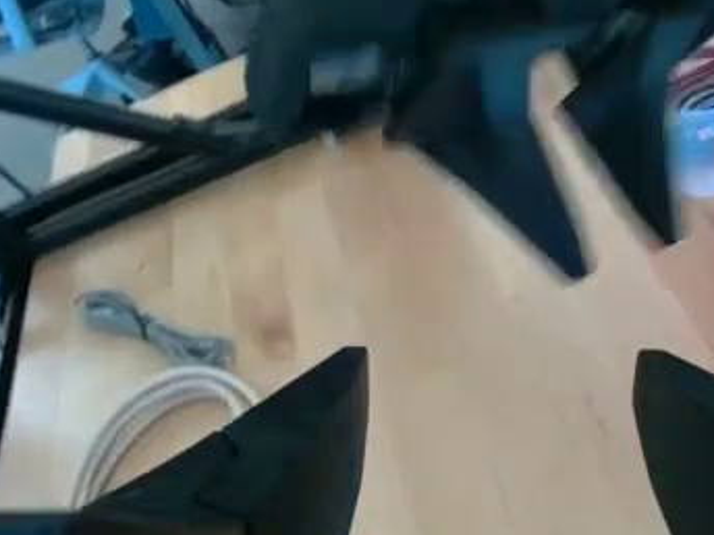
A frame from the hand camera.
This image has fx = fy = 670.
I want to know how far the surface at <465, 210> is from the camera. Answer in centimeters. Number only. 49.1
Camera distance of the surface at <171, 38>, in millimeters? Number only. 2124
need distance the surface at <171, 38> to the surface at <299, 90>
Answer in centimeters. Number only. 209.7
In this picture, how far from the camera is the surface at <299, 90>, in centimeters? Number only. 20.2
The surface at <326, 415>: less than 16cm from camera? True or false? True
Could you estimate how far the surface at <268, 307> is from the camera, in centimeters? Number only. 50.7
